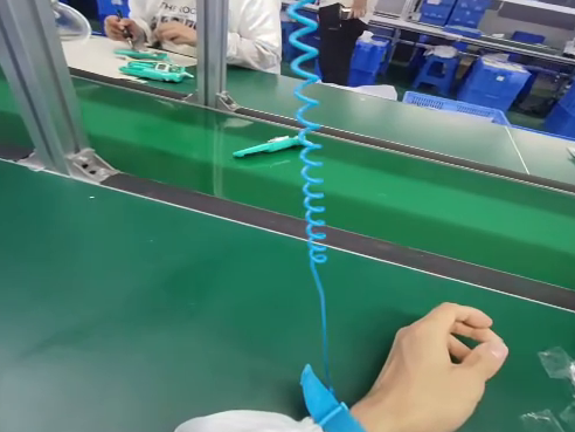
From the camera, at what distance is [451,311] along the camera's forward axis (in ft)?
1.020

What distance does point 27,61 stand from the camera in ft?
1.192

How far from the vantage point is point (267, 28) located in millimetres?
924

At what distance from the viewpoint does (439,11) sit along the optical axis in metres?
4.596

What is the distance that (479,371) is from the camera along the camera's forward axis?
0.272m

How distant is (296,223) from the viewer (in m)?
0.462

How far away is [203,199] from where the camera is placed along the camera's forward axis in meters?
0.495

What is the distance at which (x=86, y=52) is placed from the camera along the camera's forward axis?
0.882m
